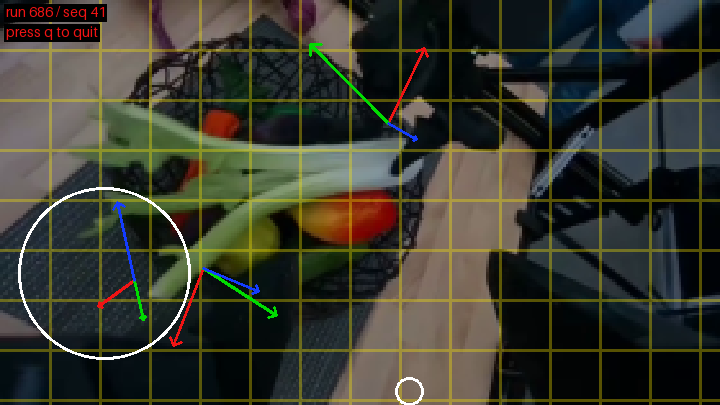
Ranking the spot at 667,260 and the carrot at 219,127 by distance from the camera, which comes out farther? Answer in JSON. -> {"value": "spot at 667,260"}
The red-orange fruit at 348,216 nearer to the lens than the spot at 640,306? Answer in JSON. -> {"value": true}
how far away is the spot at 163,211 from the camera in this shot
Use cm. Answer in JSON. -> {"value_cm": 30.2}
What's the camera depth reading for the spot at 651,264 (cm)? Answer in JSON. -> {"value_cm": 229.0}
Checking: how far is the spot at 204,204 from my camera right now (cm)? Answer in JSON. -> {"value_cm": 32.0}
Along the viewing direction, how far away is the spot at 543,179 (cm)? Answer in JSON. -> {"value_cm": 69.1}
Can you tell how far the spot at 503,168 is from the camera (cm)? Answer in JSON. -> {"value_cm": 68.1}
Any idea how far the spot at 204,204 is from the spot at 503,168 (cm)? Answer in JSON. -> {"value_cm": 54.1}
